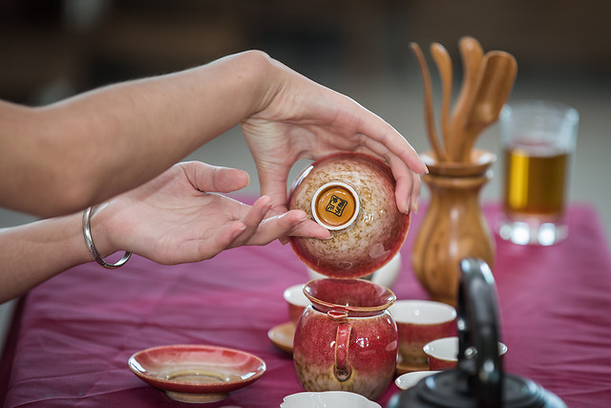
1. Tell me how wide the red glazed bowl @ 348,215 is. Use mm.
83 millimeters wide.
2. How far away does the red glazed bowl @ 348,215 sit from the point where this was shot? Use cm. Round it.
It's 80 centimeters away.
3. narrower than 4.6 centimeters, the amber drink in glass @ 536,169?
No.
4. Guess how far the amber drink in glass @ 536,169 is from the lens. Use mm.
Close to 1147 millimeters.
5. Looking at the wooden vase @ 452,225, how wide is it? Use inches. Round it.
That'd be about 2 inches.
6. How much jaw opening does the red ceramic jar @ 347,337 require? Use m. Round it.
Roughly 0.07 meters.
